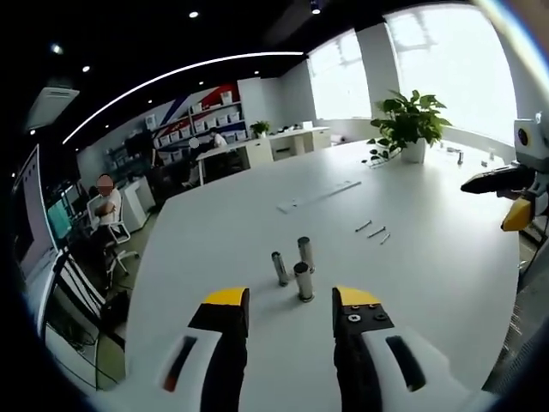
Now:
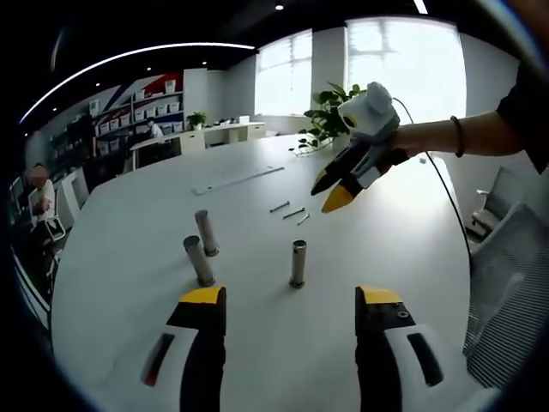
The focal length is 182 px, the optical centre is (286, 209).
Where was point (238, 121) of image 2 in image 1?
[302, 127]
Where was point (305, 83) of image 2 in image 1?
[362, 85]
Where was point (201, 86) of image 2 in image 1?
[257, 95]
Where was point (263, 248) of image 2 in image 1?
[353, 267]
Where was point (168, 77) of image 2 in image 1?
[223, 89]
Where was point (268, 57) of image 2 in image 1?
[318, 62]
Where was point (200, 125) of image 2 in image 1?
[264, 133]
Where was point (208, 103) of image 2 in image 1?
[268, 111]
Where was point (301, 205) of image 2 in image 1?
[382, 224]
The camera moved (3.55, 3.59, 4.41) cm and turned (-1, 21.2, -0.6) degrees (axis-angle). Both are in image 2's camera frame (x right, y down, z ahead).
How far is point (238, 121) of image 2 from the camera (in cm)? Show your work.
In image 1: (302, 127)
Lens distortion: too large to triangulate
Estimated depth ~ 349.8 cm
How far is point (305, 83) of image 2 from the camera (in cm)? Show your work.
In image 1: (362, 85)
Lens distortion: too large to triangulate
Estimated depth ~ 271.3 cm
